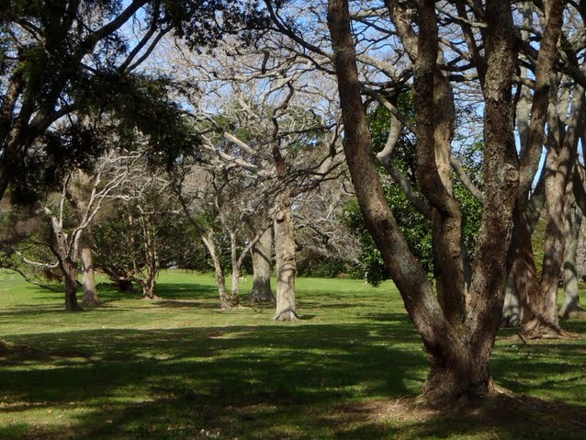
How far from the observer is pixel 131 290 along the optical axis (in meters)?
49.7

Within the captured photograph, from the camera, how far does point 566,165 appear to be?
20.2m

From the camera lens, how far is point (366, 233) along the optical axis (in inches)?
1122

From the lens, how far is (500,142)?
340 inches

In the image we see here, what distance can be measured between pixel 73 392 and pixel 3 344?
584 centimetres

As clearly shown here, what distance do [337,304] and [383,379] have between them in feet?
96.2

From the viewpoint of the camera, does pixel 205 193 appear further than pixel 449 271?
Yes

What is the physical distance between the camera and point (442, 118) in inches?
490

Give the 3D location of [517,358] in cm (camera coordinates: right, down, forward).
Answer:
(375, 233, 1454)

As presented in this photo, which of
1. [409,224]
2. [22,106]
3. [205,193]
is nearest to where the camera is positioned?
[22,106]

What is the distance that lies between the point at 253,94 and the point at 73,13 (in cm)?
1620

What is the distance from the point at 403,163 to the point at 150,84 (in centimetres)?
1381

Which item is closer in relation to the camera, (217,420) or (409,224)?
(217,420)

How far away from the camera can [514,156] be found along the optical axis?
340 inches

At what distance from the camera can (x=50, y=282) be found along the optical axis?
50734mm

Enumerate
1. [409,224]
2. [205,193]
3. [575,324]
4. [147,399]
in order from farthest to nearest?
1. [205,193]
2. [409,224]
3. [575,324]
4. [147,399]

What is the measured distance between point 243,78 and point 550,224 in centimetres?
793

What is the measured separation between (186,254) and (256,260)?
18.6ft

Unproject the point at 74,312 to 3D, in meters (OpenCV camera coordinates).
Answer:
(-8.99, 3.82, 34.69)

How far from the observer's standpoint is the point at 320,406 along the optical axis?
10283 mm

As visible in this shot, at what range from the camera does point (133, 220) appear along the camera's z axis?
4119 centimetres

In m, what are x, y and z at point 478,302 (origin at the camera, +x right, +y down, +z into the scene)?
(1.89, 0.85, 8.90)

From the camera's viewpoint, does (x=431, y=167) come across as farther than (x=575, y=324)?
No
